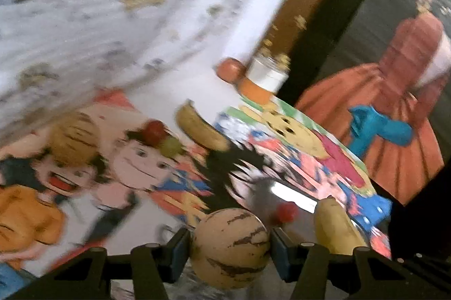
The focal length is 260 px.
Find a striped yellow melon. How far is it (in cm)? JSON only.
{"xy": [229, 246], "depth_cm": 12.6}
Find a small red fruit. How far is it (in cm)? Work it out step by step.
Position in the image: (287, 211)
Endpoints: (286, 201), (287, 222)
Size in the image = √((287 - 286)² + (222 - 201)²) = 21 px
Physical size ≈ 2.5 cm
Depth = focal length · physical size / size in the image = 260 · 2.5 / 21 = 31.0 cm
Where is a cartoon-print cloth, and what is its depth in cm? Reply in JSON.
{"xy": [56, 19], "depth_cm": 13.9}
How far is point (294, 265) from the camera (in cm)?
10.3
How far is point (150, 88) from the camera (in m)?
0.396
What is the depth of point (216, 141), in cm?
33.4
